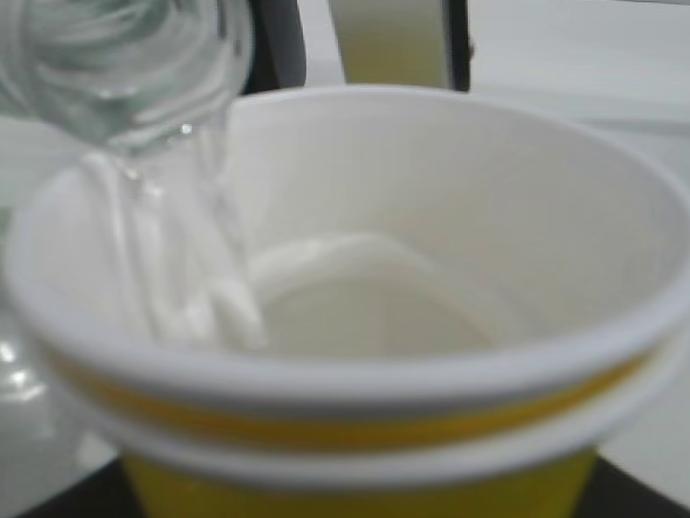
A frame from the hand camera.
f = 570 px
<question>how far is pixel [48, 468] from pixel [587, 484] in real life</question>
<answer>13.9 centimetres</answer>
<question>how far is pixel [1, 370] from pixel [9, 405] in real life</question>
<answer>1.7 centimetres</answer>
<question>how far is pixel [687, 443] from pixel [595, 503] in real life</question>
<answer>11.2 centimetres</answer>
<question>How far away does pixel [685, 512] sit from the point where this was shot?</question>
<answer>6.6 centimetres</answer>
